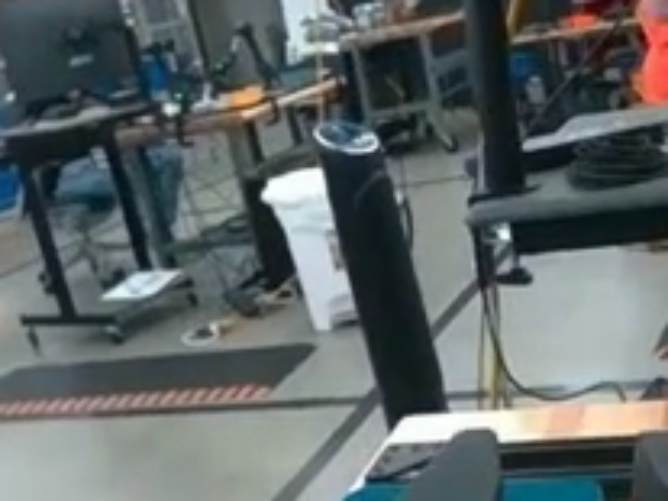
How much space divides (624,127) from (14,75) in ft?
12.071

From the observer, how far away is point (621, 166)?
1143mm

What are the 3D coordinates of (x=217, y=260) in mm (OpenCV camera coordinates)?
(-529, 50, 5065)

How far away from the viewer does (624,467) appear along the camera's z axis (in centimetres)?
78.9

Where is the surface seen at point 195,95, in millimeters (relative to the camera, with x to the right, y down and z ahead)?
(-662, -759, 5324)

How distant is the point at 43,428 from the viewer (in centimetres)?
381.9

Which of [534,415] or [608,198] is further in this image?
[608,198]

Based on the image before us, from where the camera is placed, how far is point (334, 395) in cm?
351.7

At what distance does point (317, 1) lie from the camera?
5785mm

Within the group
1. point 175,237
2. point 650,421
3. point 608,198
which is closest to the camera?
point 650,421

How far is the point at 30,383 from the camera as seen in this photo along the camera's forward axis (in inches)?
170.78

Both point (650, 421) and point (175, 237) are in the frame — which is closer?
point (650, 421)

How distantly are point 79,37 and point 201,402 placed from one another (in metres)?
1.837

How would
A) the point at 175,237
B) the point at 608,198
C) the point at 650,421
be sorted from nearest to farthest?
the point at 650,421 < the point at 608,198 < the point at 175,237

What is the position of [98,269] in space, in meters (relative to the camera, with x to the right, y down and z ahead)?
(-1.102, 0.098, 5.183)

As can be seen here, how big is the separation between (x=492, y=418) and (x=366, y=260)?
1.136 meters

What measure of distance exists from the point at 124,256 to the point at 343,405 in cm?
223.3

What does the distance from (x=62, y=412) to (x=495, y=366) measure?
9.402 ft

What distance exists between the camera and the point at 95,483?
3.251 m

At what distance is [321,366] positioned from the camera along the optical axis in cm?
378.4

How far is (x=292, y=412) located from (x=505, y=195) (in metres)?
2.338

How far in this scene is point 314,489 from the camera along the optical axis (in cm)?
288.8
